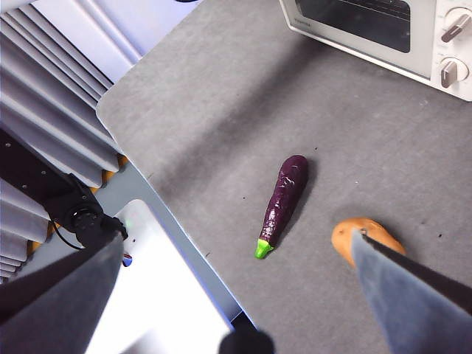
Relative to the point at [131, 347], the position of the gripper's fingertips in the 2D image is higher.
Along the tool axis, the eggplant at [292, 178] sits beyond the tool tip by 34.4 centimetres.
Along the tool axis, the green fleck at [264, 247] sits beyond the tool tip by 29.6 centimetres.
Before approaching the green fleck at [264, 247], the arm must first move 3.3 centimetres to the right and 19.9 centimetres down.
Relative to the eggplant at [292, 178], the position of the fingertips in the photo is lower.
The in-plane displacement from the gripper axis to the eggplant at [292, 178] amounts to 7.6 centimetres to the right and 11.1 centimetres down.
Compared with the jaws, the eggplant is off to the right.
